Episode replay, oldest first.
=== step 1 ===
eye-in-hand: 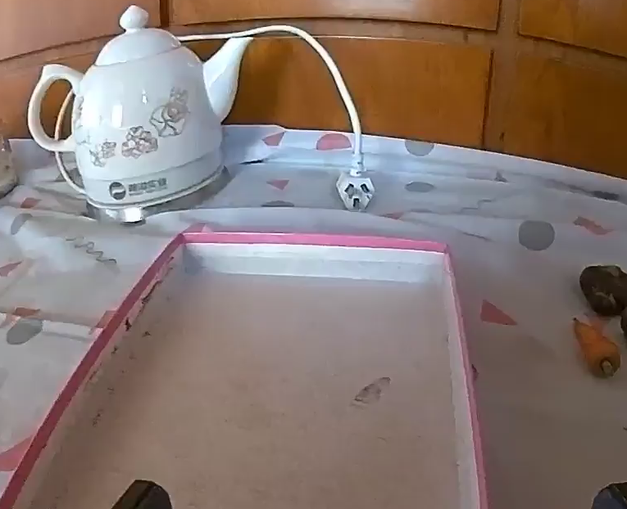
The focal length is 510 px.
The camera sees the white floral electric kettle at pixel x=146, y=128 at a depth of 414 millimetres.
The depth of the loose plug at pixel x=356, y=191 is 441 millimetres.
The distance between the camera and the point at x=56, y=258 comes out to 389 millimetres.
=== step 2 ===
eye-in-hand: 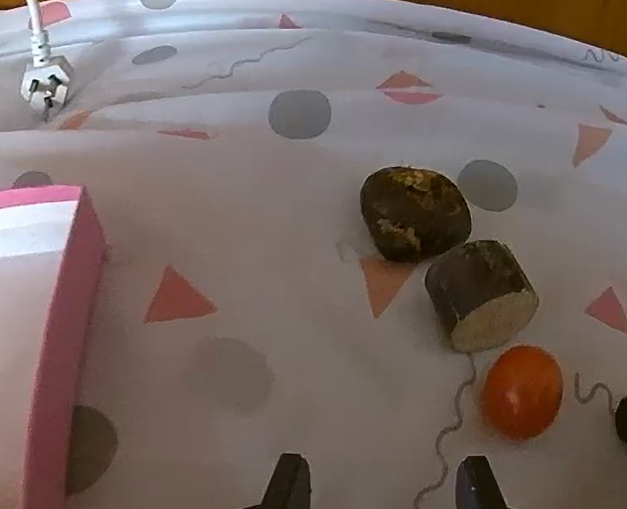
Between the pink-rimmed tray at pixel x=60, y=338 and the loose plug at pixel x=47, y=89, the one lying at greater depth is the loose plug.
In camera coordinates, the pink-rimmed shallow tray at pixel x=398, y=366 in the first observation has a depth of 260 millimetres.
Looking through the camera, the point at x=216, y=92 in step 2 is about 274 millimetres away.
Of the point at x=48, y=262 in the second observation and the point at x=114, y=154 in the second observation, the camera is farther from the point at x=114, y=154 in the second observation.
